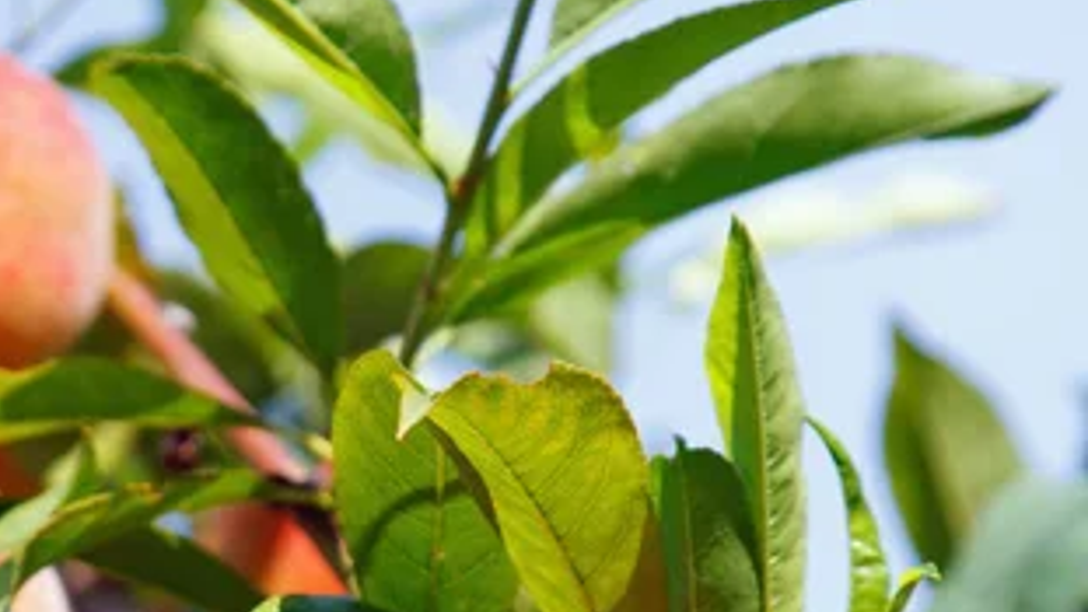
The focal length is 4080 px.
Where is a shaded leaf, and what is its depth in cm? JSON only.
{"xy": [232, 194], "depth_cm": 70.1}
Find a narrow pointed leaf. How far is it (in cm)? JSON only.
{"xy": [764, 452], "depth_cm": 60.7}
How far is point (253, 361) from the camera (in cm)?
95.8
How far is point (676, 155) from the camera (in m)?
0.71
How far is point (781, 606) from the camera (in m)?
0.62
